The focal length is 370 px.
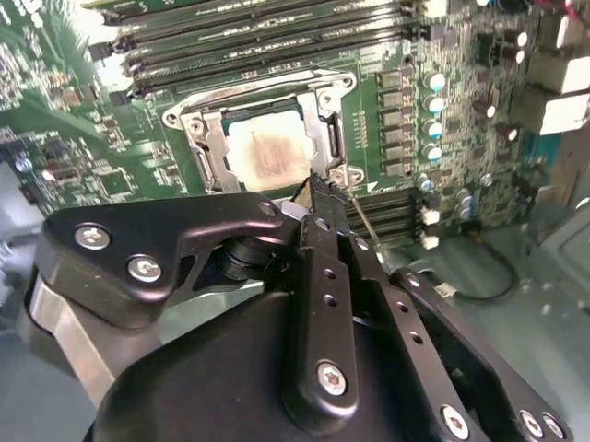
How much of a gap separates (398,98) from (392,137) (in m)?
0.021

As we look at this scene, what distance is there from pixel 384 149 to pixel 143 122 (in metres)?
0.133

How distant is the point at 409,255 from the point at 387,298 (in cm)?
16.6

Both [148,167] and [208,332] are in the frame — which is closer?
[208,332]

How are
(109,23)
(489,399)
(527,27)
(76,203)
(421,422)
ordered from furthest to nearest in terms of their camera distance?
(76,203) > (527,27) > (109,23) > (489,399) > (421,422)

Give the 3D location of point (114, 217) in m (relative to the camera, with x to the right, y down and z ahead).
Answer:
(-0.038, 0.000, 0.077)

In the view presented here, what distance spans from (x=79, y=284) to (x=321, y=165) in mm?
158

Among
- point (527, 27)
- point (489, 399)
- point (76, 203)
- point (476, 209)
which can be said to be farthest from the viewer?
point (476, 209)

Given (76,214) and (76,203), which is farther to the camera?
(76,203)

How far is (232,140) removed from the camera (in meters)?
0.194

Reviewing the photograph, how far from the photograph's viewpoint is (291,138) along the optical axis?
0.196 metres

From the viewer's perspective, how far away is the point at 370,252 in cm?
12.2

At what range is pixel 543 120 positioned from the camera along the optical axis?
0.179 metres

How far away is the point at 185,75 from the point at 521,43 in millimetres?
163

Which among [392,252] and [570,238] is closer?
[570,238]

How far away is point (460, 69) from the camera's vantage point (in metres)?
0.190

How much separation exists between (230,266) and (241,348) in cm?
4.1

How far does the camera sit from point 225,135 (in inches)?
7.59

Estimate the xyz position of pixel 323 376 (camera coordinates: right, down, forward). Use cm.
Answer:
(0.5, 2.6, 6.2)

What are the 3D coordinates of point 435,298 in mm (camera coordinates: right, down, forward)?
(43, 24, 111)

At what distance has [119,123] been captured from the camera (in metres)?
0.192

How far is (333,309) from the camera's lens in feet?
0.261

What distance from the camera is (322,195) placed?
14.7 centimetres
